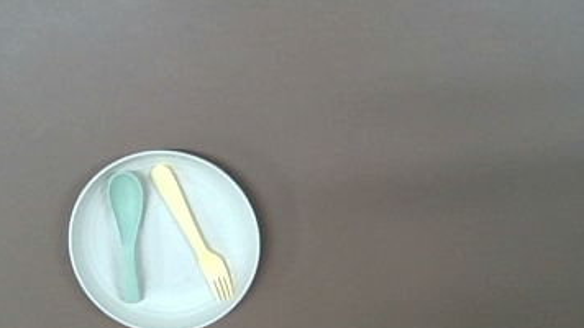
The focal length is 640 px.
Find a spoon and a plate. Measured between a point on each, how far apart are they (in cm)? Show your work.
Spoon: pixel (125, 187), depth ≈ 66.2 cm
Plate: pixel (176, 305), depth ≈ 69.1 cm
Gap across the image ≈ 13.9 cm
Depth gap = 69.1 − 66.2 = 2.9 cm
Distance = √(gap across the image² + depth gap²) = √(13.9² + 2.9²) = 14.2 cm
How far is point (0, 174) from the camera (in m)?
0.67
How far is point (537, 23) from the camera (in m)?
0.63
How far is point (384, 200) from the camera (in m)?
0.67
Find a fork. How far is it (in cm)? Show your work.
Position in the image: (214, 266)
Edge pixels: (158, 164), (230, 299)
Apparent size = √((230 − 158)² + (299 − 164)²) = 153 px
Actual size ≈ 16.4 cm
Distance = focal length × actual size / apparent size = 640 × 16.4 / 153 = 68.6 cm
